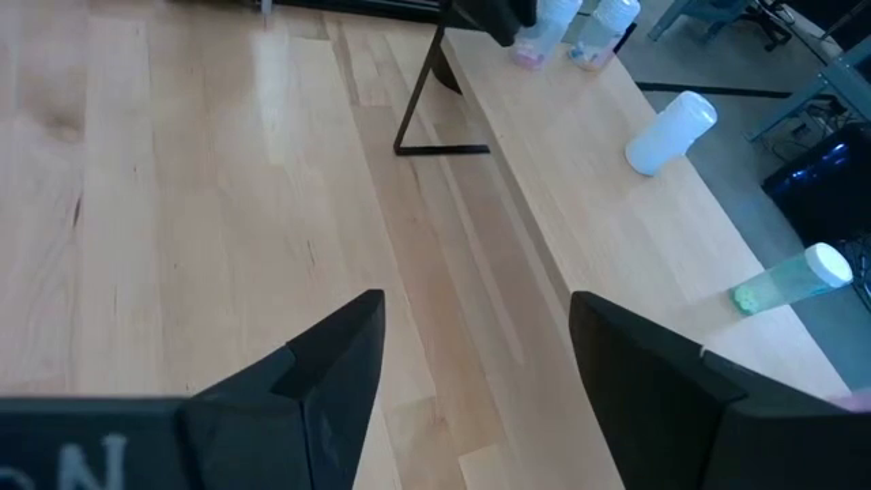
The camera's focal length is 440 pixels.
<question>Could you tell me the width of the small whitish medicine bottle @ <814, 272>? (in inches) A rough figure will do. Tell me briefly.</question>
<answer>The small whitish medicine bottle @ <814, 272> measures 1 in across.</answer>
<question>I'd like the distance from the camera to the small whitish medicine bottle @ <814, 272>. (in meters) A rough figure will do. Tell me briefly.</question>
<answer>Along the camera's viewing axis, the small whitish medicine bottle @ <814, 272> is 0.27 m out.</answer>
